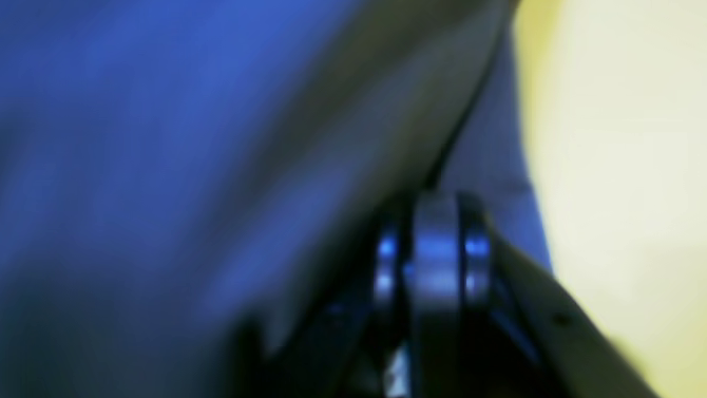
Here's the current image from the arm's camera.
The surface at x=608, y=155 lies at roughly 4.4 in from the camera.
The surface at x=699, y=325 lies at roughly 3.9 in from the camera.
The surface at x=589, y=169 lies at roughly 4.4 in from the camera.
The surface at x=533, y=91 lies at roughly 4.6 in from the camera.
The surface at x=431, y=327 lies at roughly 3.6 in from the camera.
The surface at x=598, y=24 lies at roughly 4.6 in from the camera.
